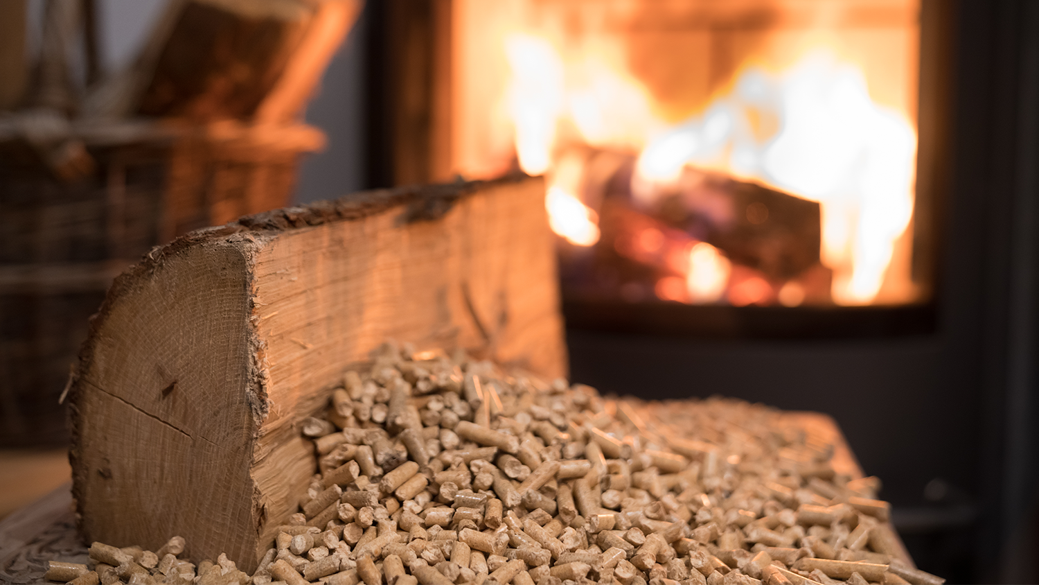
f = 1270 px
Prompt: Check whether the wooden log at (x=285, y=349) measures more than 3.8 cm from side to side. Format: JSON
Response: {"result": true}

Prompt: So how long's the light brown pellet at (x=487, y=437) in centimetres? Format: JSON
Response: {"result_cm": 2.3}

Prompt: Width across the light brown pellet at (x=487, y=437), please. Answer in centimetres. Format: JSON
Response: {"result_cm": 0.6}

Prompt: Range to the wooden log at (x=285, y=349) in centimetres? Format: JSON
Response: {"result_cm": 42.0}

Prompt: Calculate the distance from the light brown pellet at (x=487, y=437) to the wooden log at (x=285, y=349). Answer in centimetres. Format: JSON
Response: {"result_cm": 7.6}

